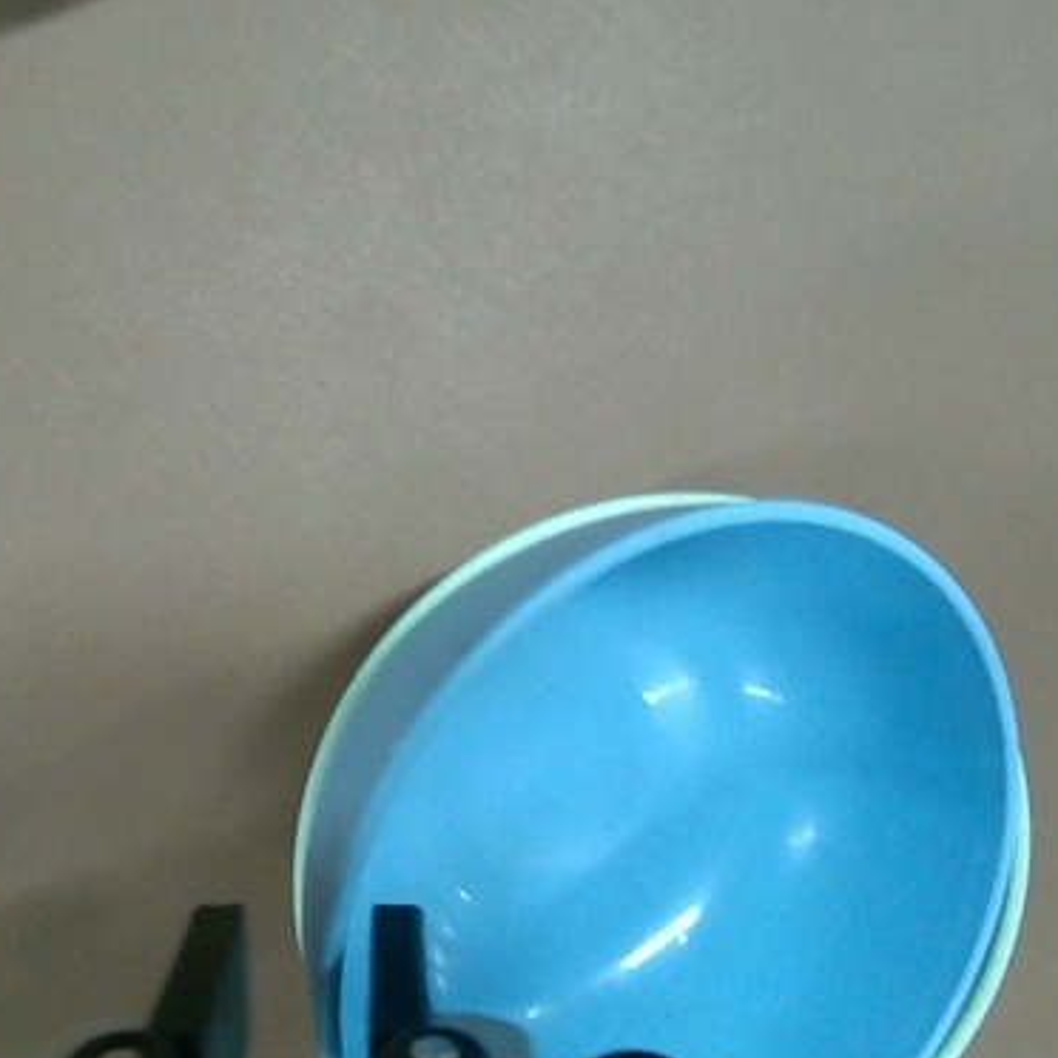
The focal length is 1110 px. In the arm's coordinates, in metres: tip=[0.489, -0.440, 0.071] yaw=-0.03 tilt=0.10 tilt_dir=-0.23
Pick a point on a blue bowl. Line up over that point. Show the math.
Blue bowl: at (709, 823)
Where the gripper would land: (309, 969)
Gap right in the picture ≈ 0.085 m
Gap up in the picture ≈ -0.001 m
Picture right, in the arm's axes = (cos(yaw), sin(yaw)) = (cos(-0.03), sin(-0.03)) = (1.000, -0.030)
Picture up, in the arm's axes = (-sin(yaw), cos(yaw)) = (0.030, 1.000)
Move = gap right × picture right + gap up × picture up = 0.085 × (1.000, -0.030) + (-0.001) × (0.030, 1.000) = (0.085, -0.004) m
Target = tip + move = (0.489, -0.440) + (0.085, -0.004) = (0.574, -0.444) m
Distance to move = √(0.085² + (-0.004)²) = 0.085 m
Already lined up (within 0.02 m)? 0.085 ≥ 0.02, so no
